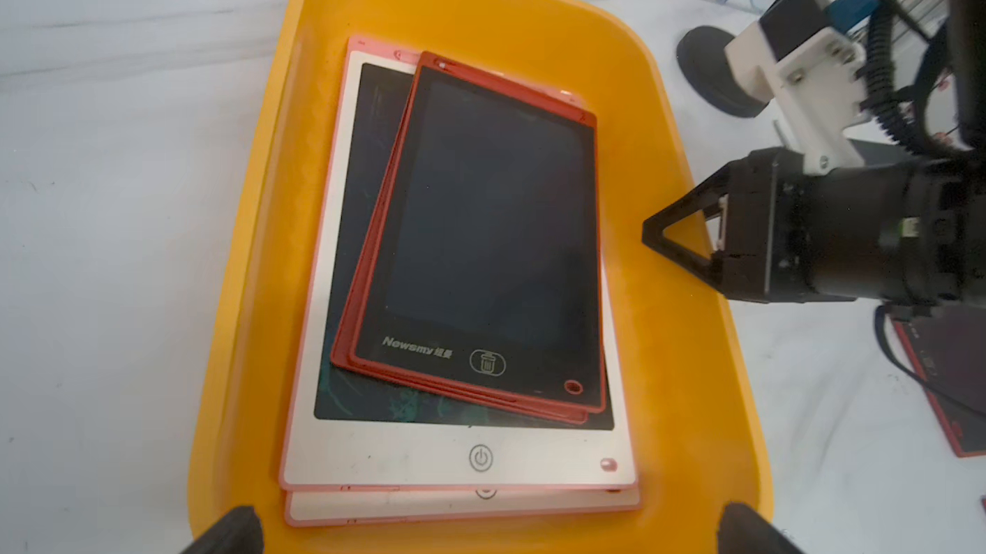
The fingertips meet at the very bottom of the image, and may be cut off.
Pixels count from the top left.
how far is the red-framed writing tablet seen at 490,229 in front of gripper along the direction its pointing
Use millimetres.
202mm
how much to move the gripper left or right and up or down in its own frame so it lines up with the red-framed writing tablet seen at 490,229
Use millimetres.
2mm to the left; 21mm down
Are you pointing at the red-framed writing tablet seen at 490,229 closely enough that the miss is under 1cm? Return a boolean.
false
